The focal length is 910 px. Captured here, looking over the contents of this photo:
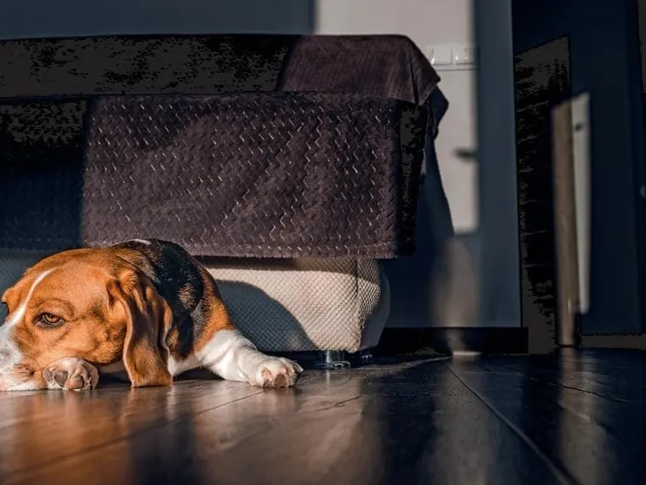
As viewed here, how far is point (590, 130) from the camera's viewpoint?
531cm

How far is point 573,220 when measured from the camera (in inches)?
189

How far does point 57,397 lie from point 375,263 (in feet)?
3.80

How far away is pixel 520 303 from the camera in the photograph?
12.8 feet

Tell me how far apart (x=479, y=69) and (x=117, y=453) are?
3473 mm

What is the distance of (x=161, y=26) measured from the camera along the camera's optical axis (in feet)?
14.3

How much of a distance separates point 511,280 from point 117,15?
226 cm

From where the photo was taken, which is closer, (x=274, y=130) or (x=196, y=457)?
(x=196, y=457)

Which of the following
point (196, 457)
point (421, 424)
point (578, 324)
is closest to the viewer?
point (196, 457)

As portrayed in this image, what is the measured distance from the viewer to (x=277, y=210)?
227 centimetres

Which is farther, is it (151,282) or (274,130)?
(274,130)

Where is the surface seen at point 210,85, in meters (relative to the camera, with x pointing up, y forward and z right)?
(0.67, 3.85, -0.48)

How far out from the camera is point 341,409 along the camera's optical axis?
123 centimetres

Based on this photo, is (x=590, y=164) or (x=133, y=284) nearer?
(x=133, y=284)

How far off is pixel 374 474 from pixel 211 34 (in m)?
3.45

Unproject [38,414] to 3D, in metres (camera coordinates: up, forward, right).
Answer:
(-0.23, 1.21, -0.38)

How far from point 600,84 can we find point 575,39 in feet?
0.99

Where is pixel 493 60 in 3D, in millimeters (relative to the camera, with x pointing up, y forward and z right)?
(801, 4046, 751)

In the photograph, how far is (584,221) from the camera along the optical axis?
17.1 ft

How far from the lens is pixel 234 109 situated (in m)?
2.32

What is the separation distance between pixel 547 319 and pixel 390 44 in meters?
1.36

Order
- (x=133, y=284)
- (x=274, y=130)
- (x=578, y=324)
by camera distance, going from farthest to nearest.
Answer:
(x=578, y=324), (x=274, y=130), (x=133, y=284)

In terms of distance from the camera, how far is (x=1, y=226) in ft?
7.63
